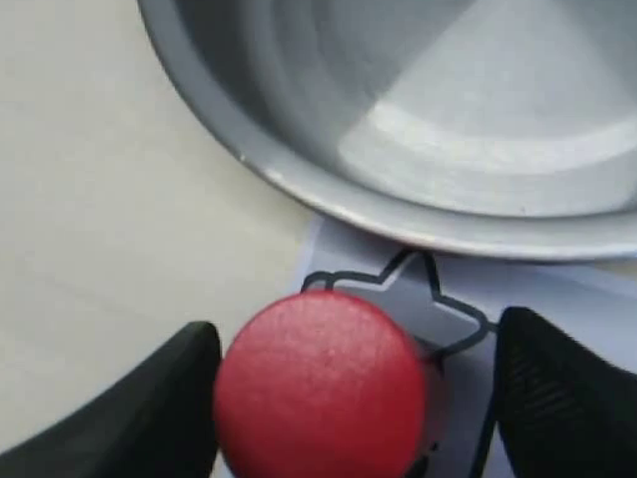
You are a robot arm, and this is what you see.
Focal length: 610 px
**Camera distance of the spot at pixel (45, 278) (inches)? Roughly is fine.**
The depth is 7 in.

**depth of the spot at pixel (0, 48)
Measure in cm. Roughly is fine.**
About 20 cm from the camera.

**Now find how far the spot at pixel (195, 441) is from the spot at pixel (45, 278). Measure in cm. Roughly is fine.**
About 9 cm.

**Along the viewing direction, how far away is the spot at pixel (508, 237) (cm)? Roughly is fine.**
11 cm or so.

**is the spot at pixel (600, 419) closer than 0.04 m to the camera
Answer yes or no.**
No

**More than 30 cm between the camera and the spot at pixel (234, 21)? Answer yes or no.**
No

